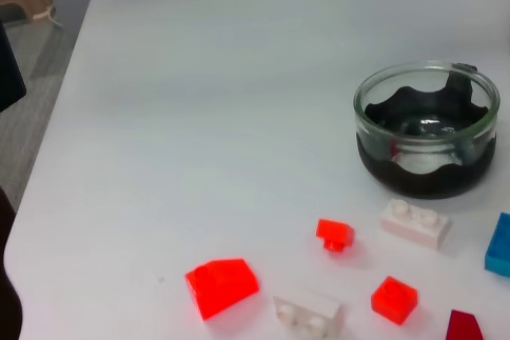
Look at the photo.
gripper opening for the bright red block at pixel x=218, y=283:
32 mm
